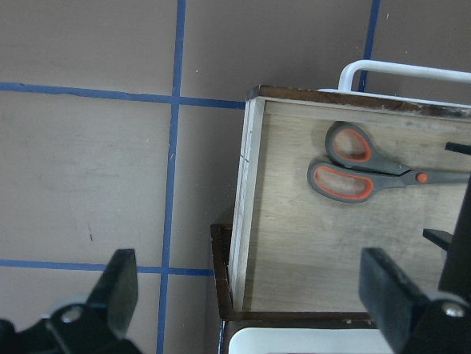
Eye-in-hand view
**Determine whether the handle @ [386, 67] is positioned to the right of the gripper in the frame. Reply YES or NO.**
YES

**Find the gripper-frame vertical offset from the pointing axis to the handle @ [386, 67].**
up: 8.4 cm

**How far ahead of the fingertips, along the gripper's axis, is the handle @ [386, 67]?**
20.0 cm

